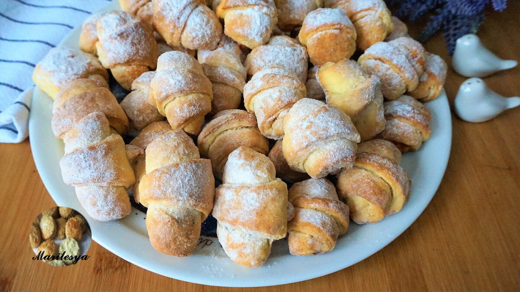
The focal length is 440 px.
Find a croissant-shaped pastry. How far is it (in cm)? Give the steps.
Pixel: (176, 193)
Edges: (175, 130), (176, 255)
Span in the image = sqrt((176 - 175)**2 + (255 - 130)**2) = 125 px
Actual span ~ 8.2 cm
Depth = focal length * actual span / span in the image = 440 * 8.2 / 125 = 28.9 cm
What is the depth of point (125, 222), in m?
0.314
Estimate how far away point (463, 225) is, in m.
0.335
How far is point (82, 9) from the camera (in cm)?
48.2
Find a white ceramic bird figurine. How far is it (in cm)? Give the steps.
Pixel: (476, 58)
Edges: (455, 51), (515, 66)
Span in the image = sqrt((515 - 455)**2 + (66 - 51)**2) = 62 px
Actual span ~ 5.8 cm
Depth = focal length * actual span / span in the image = 440 * 5.8 / 62 = 41.2 cm
